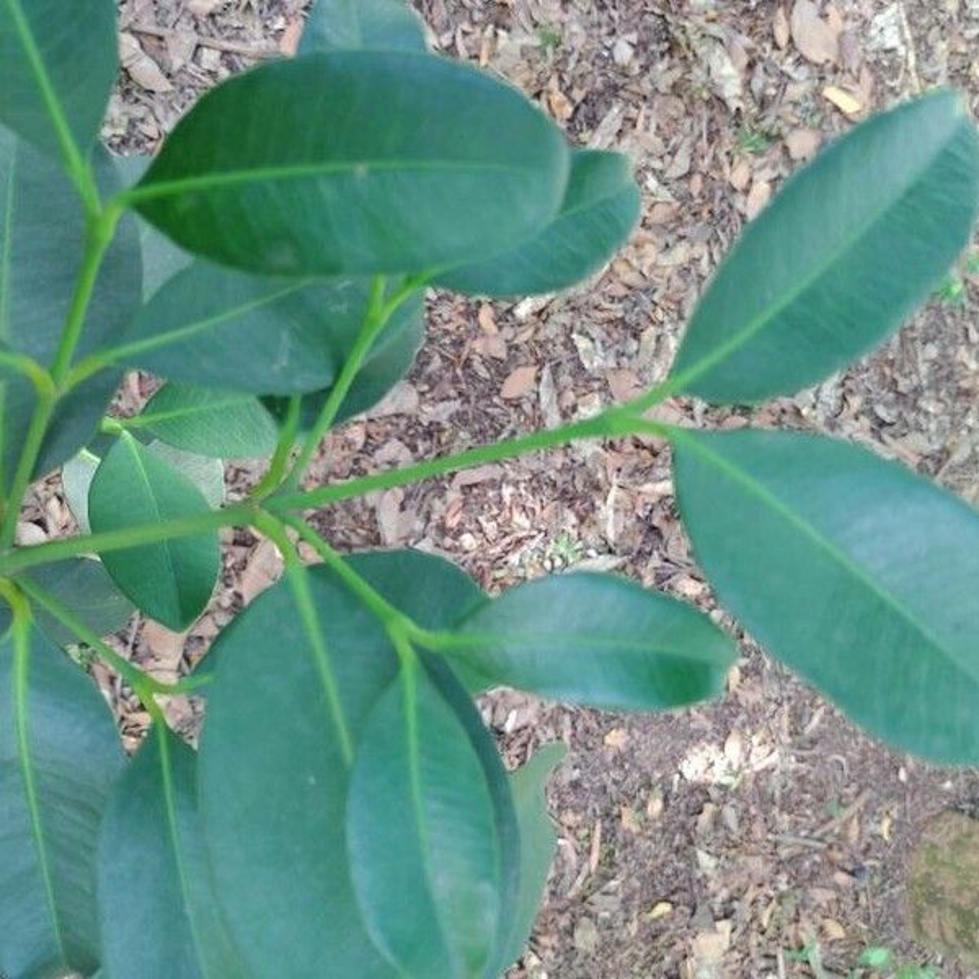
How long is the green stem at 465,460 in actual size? It's about 94 mm long.
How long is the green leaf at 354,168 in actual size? It's about 89 mm long.
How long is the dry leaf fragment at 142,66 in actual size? It's about 43 mm long.
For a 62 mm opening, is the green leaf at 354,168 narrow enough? yes
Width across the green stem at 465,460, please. 4 mm
